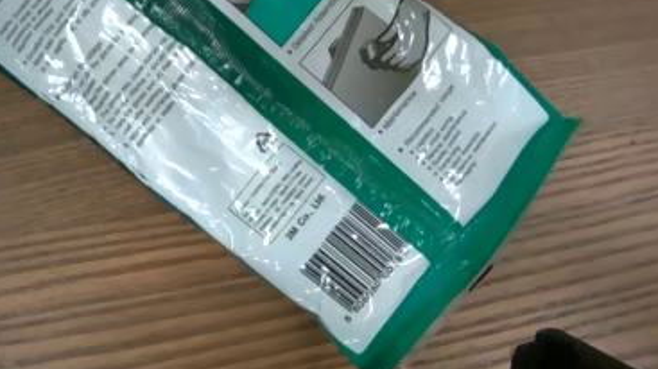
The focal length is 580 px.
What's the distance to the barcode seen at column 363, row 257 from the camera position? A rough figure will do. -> 0.23 metres.
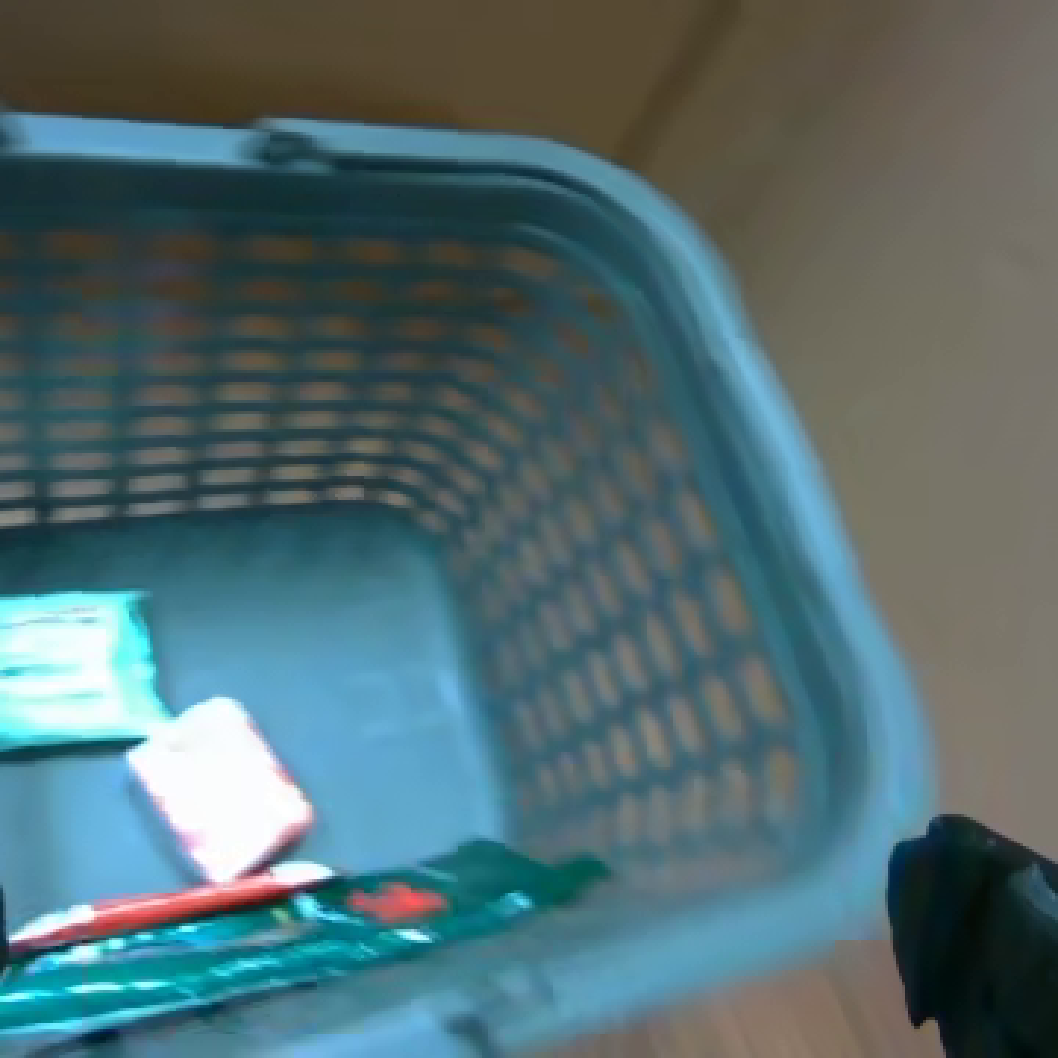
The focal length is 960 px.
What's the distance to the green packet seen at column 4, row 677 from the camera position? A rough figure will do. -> 0.43 metres.
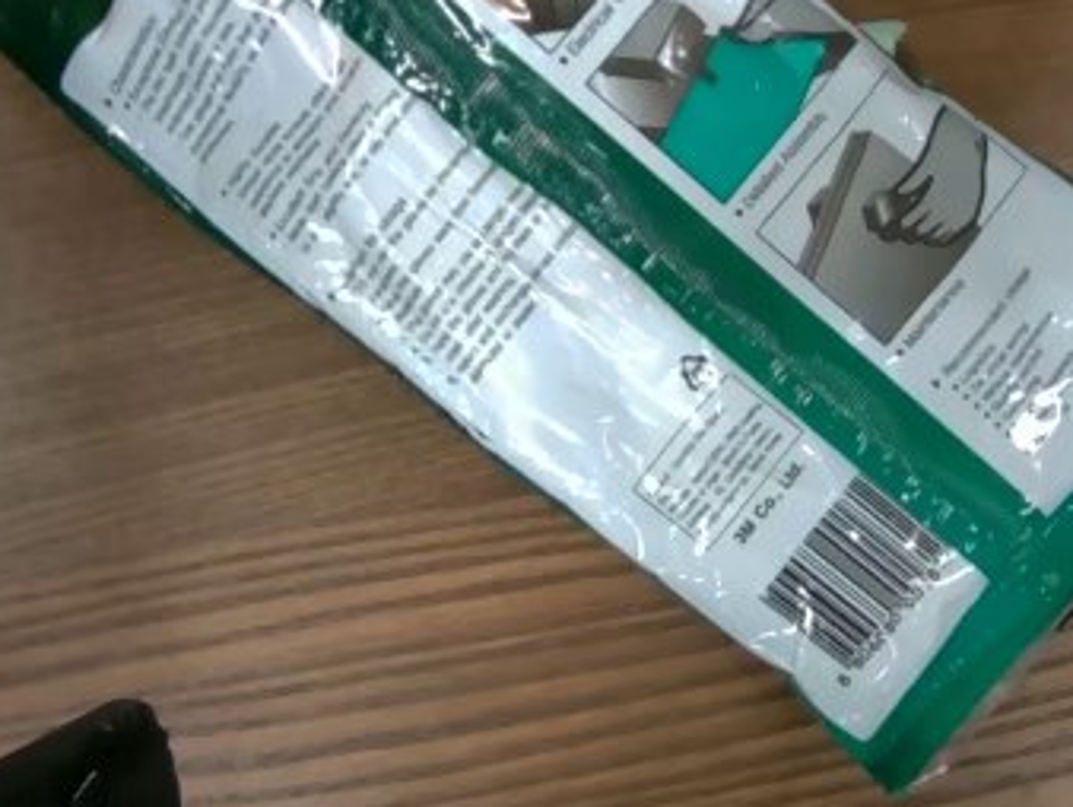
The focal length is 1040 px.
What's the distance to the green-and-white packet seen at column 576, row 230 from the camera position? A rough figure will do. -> 0.22 metres.
